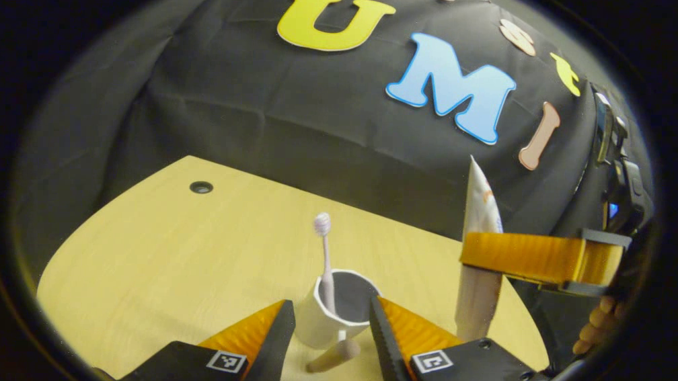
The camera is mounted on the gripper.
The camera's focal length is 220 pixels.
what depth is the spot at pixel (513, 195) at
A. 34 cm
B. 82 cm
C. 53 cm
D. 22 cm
C
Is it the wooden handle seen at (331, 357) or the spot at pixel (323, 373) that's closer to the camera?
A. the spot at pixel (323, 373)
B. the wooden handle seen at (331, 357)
B
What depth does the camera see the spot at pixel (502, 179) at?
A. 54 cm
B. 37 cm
A
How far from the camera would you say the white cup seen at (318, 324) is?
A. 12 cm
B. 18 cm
B
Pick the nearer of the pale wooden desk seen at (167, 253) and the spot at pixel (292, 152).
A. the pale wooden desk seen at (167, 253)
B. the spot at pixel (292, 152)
A
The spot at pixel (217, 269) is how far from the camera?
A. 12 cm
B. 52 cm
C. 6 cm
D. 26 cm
D
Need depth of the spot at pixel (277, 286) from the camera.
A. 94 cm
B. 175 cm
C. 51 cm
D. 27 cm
D
